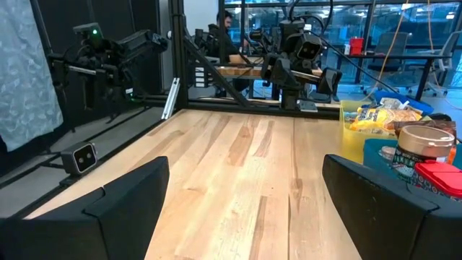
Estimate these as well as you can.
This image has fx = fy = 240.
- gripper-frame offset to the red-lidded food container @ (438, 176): right 23.7 centimetres, down 9.4 centimetres and forward 14.3 centimetres
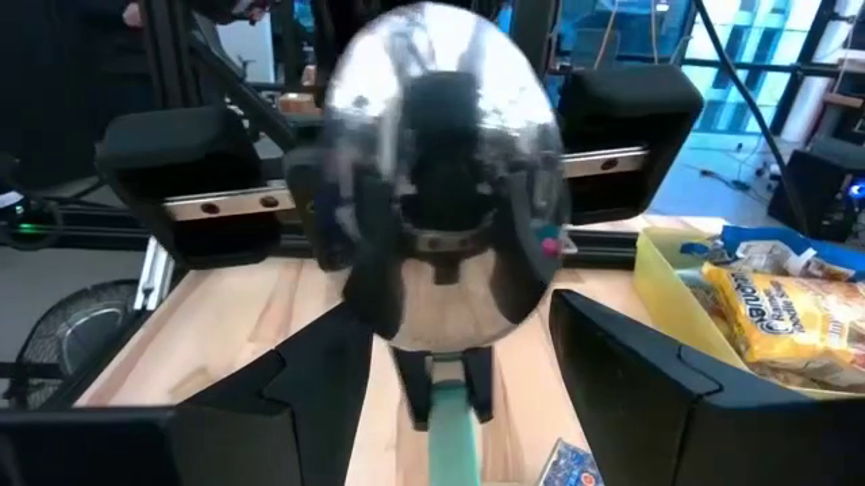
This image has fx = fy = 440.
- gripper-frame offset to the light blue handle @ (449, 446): left 0.6 centimetres, down 2.5 centimetres and back 1.6 centimetres
